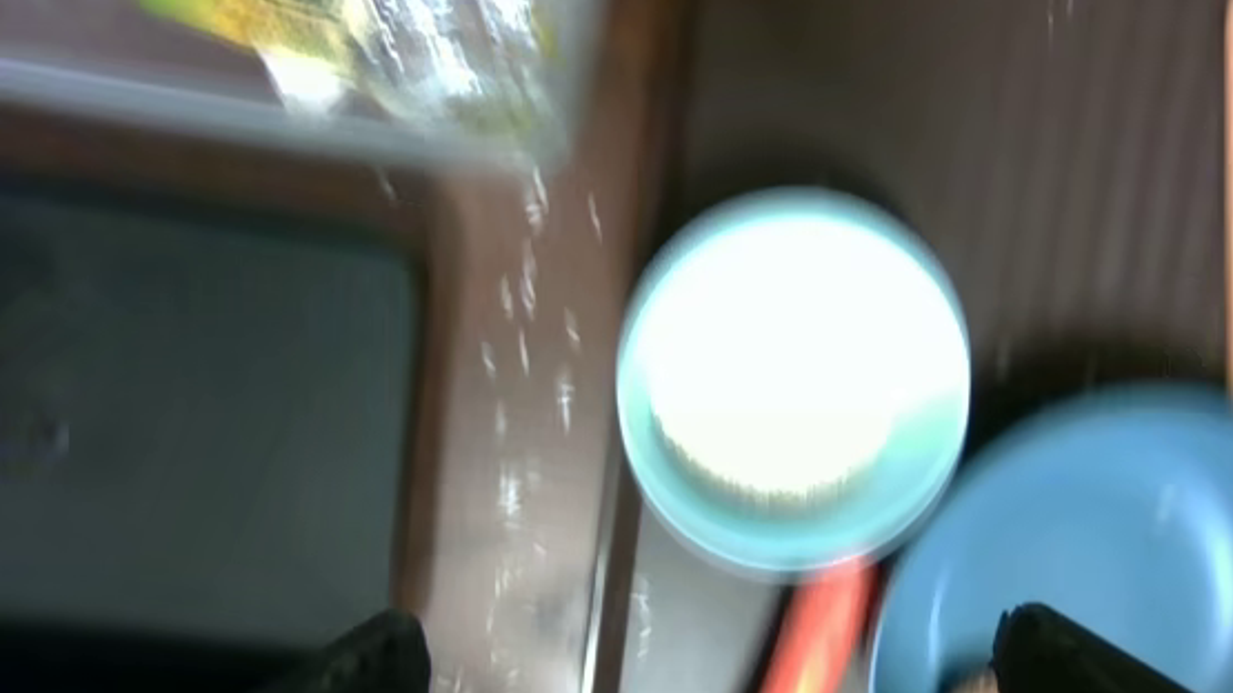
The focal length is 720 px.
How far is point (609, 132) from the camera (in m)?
0.273
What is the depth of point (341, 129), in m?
0.263
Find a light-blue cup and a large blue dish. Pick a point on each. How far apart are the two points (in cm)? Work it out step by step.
Light-blue cup: pixel (858, 523), depth ≈ 26.0 cm
Large blue dish: pixel (1149, 520), depth ≈ 30.8 cm
Gap in the image plane ≈ 13.5 cm
Depth gap = 30.8 − 26.0 = 4.8 cm
Straight-line distance = √(gap in the image plane² + depth gap²) = √(13.5² + 4.8²) = 14.3 cm
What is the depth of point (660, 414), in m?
0.269
